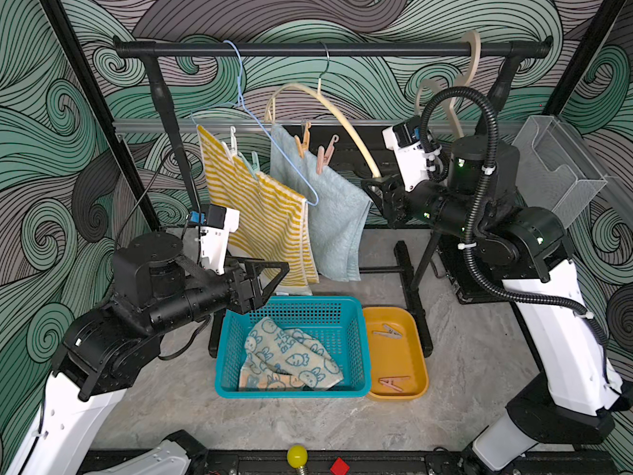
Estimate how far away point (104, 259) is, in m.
0.97
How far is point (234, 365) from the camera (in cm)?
86.6
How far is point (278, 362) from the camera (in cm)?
87.2
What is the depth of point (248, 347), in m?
0.92
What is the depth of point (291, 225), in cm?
66.2
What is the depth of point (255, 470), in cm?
76.3
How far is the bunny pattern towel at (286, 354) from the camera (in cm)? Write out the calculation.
Actual size ≈ 22.0 cm
Edge pixels: (244, 354), (329, 354)
Size in the image = 329 − 244 = 85 px
Focal length ≈ 350 px
Distance = focal length × actual size / size in the image = 350 × 22.0 / 85 = 90.6 cm
